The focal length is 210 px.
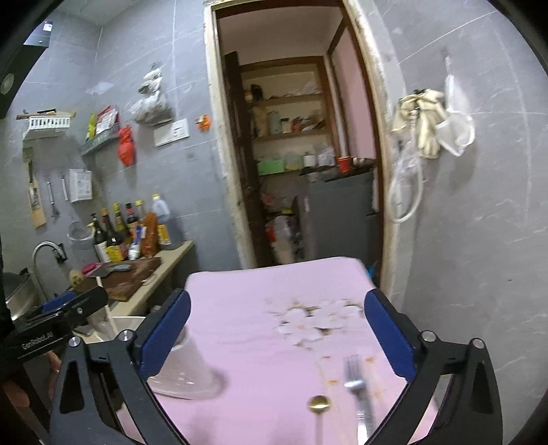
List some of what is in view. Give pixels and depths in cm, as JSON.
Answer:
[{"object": "small gold-bowled spoon", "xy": [319, 404], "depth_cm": 21.1}, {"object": "basket", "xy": [184, 370], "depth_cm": 21.6}, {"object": "cloth", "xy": [259, 293], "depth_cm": 49.5}, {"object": "fork", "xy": [356, 386], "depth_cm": 22.6}]

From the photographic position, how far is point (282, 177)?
6.645ft

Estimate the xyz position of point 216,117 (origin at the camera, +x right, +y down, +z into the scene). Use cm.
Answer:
(-24.3, -47.1, 75.7)

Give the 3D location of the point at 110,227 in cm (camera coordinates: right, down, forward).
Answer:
(-73.9, -1.5, 73.0)

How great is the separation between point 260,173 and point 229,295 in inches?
63.28

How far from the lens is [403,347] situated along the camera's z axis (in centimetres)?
6.5

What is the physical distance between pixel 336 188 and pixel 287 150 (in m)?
1.06

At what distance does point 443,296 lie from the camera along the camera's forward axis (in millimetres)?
642

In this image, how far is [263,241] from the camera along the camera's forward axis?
174.0 cm

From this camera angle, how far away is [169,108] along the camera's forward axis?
0.70 metres

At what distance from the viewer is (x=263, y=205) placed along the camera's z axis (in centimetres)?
193.3

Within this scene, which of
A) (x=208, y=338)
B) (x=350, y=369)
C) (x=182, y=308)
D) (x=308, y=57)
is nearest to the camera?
(x=182, y=308)

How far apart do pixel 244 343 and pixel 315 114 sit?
2161 millimetres

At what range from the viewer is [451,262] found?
588 mm

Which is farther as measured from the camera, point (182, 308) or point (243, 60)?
point (243, 60)

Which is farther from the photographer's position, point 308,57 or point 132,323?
point 308,57

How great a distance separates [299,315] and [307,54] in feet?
7.52

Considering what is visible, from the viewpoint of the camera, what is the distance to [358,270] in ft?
1.67
